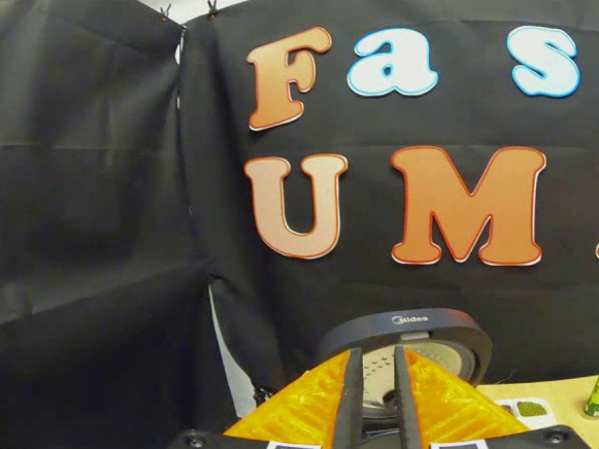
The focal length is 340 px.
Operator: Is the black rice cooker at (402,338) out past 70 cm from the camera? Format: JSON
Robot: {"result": false}
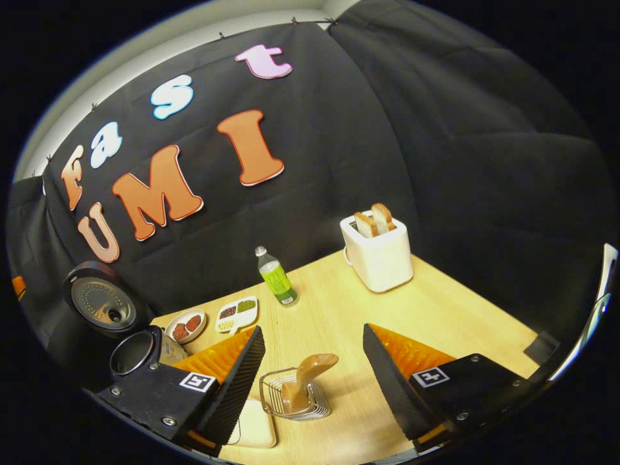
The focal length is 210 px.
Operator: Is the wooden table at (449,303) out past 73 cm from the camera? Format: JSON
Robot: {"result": false}
